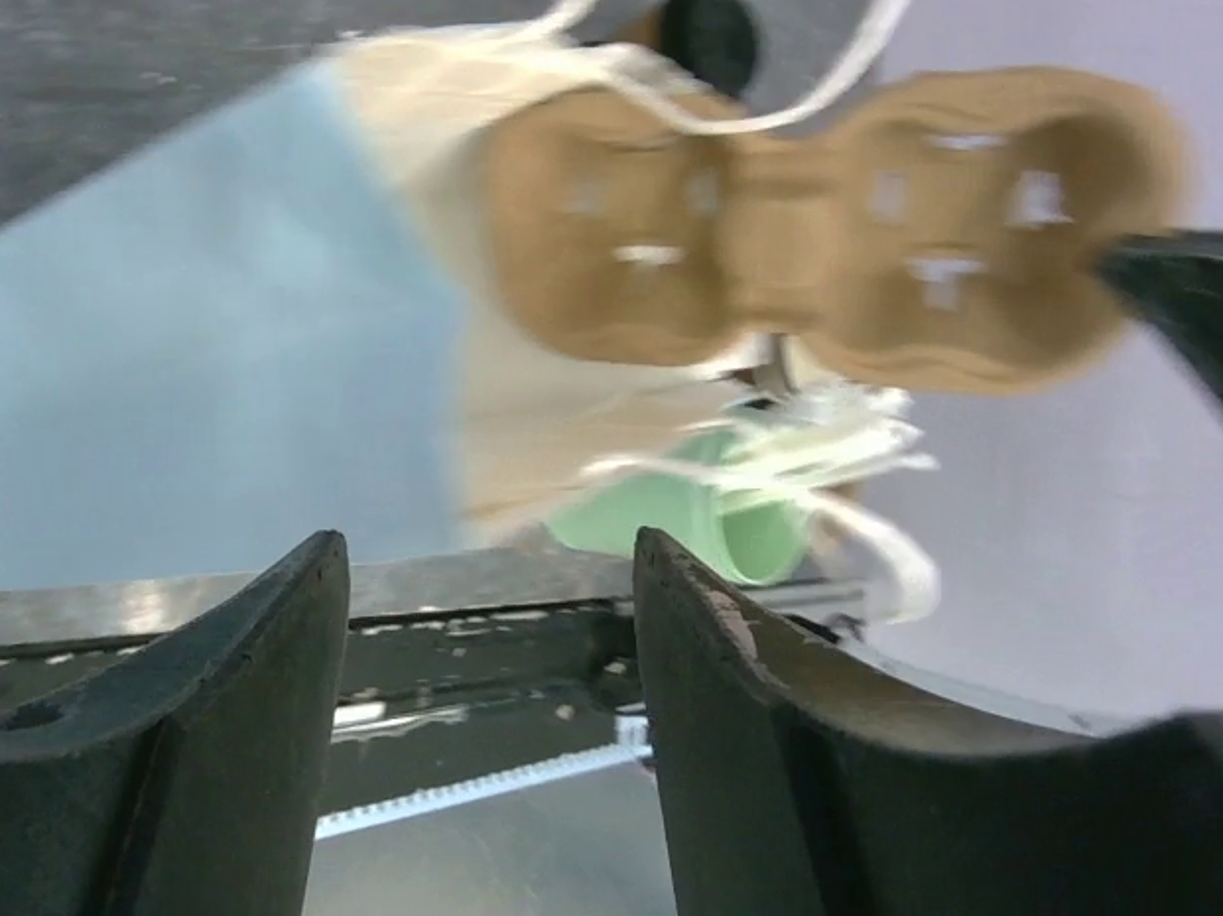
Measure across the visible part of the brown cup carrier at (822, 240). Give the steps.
Actual span ≈ 20.7 cm
Endpoints: (494, 256), (1173, 223)
Span in the image = √((1173 − 494)² + (256 − 223)²) = 680 px
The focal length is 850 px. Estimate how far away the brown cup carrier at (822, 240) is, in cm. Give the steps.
Depth = focal length × actual span / span in the image = 850 × 20.7 / 680 = 25.9 cm
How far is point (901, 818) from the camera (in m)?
0.052
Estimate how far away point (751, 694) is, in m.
0.082
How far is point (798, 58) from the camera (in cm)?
78.4
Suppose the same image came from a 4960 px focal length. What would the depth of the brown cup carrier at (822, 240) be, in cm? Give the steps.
Depth = focal length × actual span / span in the image = 4960 × 20.7 / 680 = 151.0 cm
